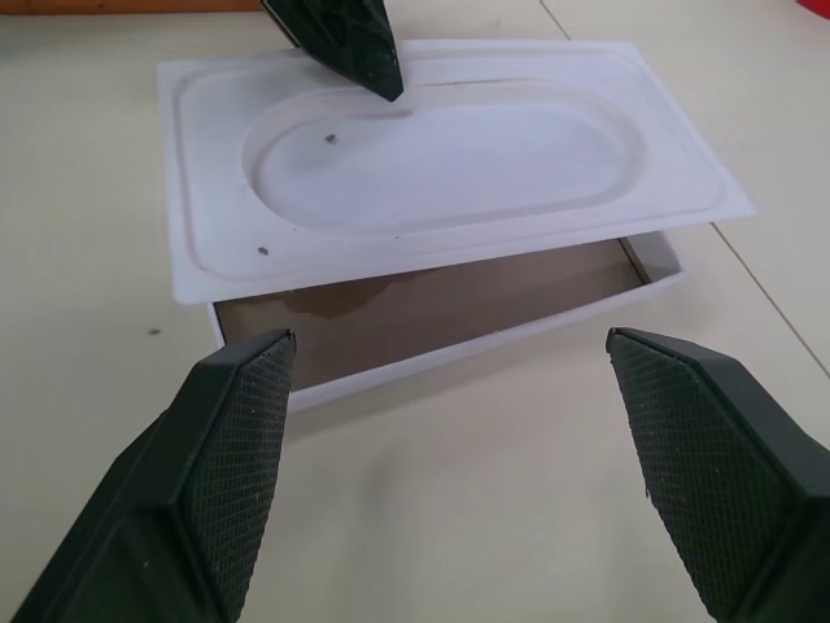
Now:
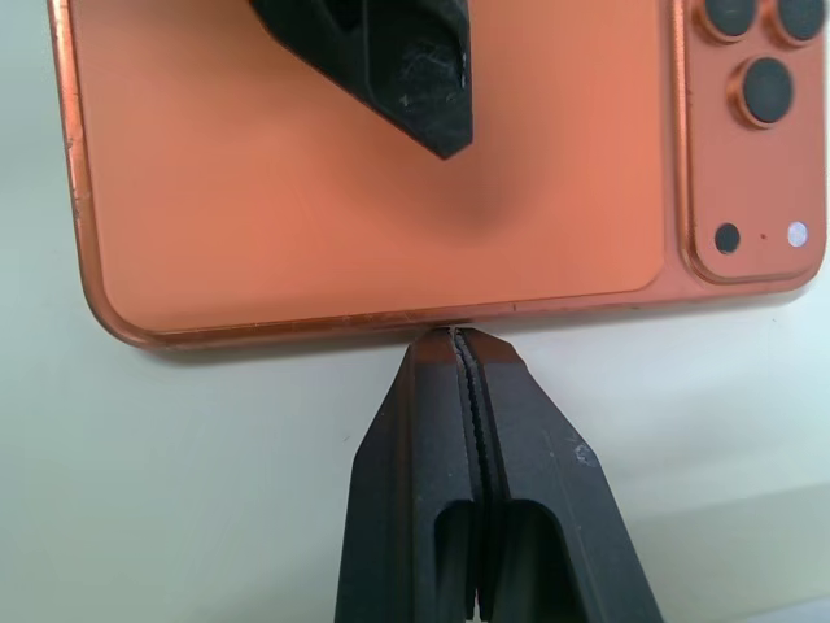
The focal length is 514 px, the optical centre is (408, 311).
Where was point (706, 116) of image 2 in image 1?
out of view
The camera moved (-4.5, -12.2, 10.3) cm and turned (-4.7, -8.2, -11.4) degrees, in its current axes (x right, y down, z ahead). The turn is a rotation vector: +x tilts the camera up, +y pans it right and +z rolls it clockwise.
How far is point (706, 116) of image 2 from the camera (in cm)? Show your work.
Match in image 1: out of view, so can't triangulate
Depth ≈ 10.6 cm
